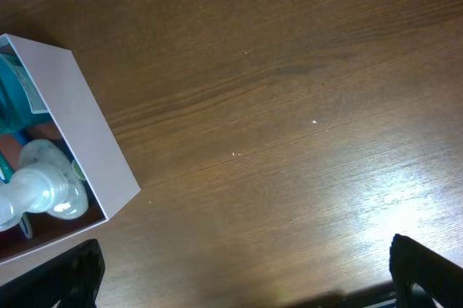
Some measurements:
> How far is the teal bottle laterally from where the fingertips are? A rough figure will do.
0.19 m left
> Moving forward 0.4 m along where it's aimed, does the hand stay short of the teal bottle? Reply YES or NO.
NO
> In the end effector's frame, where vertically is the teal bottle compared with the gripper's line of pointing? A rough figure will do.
0.01 m up
